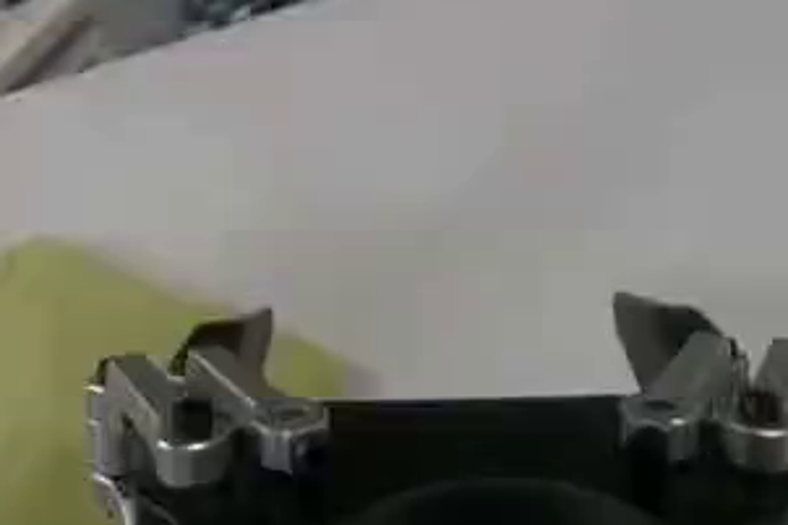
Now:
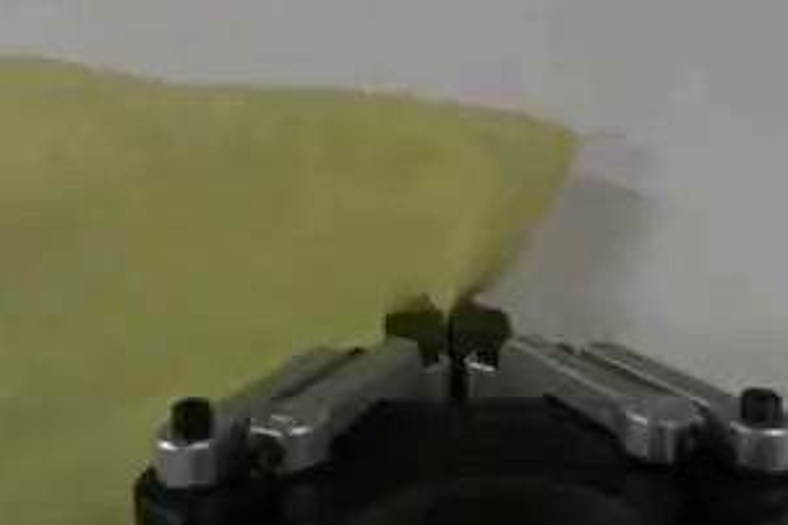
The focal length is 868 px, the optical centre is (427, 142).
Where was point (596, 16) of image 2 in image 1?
[628, 80]
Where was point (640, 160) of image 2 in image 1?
[678, 187]
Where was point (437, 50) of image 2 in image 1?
[505, 132]
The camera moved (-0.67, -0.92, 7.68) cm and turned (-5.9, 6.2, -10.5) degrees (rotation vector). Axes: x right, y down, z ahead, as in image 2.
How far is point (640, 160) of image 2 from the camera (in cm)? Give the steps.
Same point in image 1: (678, 187)
Lens distortion: small
With the camera's turn undone = (678, 187) rotated by (5.9, -6.2, 10.5) degrees = (575, 133)
Shift in x = 575 - 640 = -65 px
Pixels from centre = 575 - 427 = 148 px
Depth = (focal length · move right - pixels from centre · move ahead) / shift = (868 · (-0.67) - 148 · 7.68) / (-65) = (-581.56 - 1136.64) / (-65) = -1718.2 / (-65) = 26.4 cm
